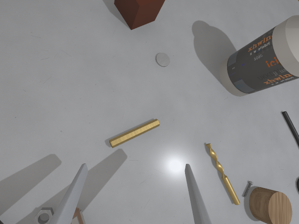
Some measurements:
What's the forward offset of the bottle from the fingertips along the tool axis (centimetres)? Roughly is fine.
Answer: 10cm
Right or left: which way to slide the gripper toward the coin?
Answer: Right
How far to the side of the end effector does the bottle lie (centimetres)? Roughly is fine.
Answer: Right 14cm
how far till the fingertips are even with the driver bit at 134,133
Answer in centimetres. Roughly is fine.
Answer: 5cm
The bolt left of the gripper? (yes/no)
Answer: No
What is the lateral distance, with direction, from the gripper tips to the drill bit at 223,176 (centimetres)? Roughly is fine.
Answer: Right 10cm
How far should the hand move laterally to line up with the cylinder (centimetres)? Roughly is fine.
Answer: Right 15cm
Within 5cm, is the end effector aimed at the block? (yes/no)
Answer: No
